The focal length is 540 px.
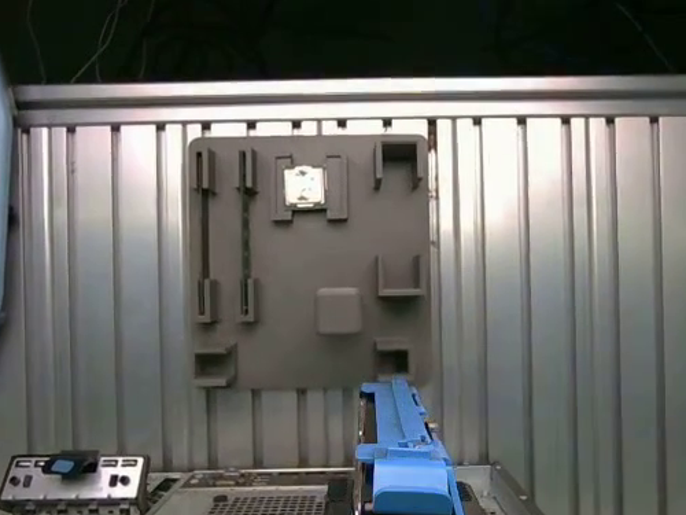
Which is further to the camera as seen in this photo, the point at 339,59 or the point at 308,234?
the point at 339,59

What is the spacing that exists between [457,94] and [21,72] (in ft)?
4.291

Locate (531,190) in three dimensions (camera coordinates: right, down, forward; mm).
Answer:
(168, -60, 479)

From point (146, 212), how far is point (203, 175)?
0.072 metres

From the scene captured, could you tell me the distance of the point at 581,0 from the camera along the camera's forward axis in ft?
4.390

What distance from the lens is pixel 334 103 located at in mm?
492

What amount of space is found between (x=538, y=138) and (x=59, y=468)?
1.469ft

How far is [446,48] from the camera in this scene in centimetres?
134.6

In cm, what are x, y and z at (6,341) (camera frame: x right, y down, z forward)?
(-29.6, 7.4, 48.4)

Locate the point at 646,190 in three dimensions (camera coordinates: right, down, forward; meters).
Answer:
(0.273, -0.060, 0.475)

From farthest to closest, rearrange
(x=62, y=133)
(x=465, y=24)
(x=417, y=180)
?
(x=465, y=24), (x=62, y=133), (x=417, y=180)

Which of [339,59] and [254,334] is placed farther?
[339,59]

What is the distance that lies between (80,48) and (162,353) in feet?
3.912

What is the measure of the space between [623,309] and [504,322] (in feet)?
0.355

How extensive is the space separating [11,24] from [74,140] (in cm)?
117.3

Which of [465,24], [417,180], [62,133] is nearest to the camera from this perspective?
[417,180]

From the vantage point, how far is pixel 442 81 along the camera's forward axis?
1.604 ft

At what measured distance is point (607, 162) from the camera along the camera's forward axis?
47.8 centimetres

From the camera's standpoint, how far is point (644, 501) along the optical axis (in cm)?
45.4

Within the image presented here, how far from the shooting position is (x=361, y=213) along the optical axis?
47.2 cm

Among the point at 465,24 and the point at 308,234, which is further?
the point at 465,24

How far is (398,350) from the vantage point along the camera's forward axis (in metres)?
0.441

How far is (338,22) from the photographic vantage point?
136.0 centimetres
